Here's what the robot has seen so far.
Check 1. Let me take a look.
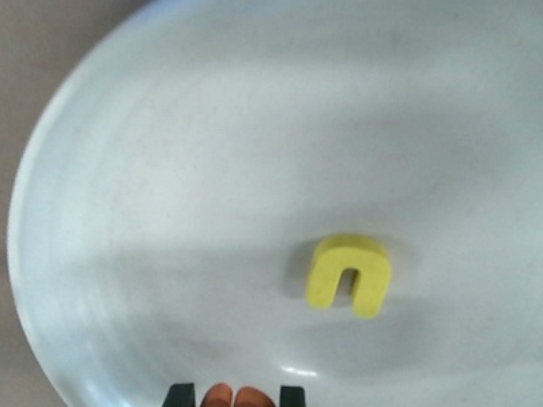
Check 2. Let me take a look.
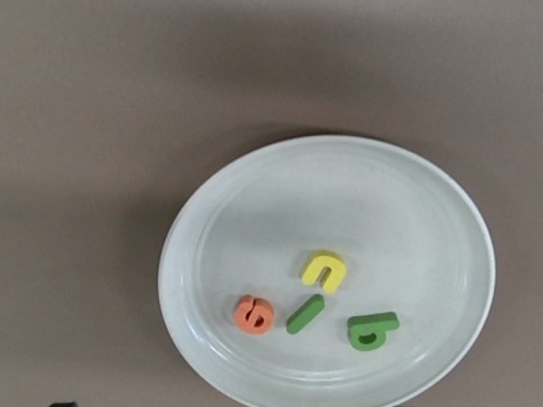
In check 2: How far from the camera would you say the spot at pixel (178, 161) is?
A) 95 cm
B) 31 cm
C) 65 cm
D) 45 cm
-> B) 31 cm
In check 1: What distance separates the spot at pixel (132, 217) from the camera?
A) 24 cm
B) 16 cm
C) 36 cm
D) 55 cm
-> B) 16 cm
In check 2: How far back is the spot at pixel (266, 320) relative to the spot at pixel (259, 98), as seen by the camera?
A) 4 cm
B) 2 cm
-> A) 4 cm
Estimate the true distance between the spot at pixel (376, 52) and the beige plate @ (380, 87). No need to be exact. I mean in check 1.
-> 1 cm
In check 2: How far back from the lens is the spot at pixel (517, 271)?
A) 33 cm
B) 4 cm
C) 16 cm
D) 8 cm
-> A) 33 cm
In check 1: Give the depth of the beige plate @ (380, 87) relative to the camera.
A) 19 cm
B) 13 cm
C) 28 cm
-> B) 13 cm
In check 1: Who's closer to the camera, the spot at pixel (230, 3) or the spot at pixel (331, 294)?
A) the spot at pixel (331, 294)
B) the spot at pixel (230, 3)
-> B) the spot at pixel (230, 3)
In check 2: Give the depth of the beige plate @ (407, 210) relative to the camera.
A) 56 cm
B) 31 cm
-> B) 31 cm
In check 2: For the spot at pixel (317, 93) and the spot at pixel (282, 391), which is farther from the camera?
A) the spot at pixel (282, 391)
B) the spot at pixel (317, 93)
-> A) the spot at pixel (282, 391)
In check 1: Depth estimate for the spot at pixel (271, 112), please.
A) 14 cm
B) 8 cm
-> A) 14 cm
